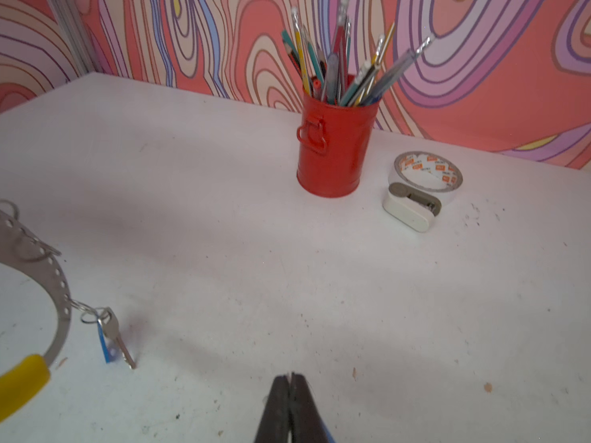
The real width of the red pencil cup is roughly 8.3 cm.
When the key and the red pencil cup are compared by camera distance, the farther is the red pencil cup.
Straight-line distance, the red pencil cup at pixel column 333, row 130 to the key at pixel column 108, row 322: 27.4 cm.
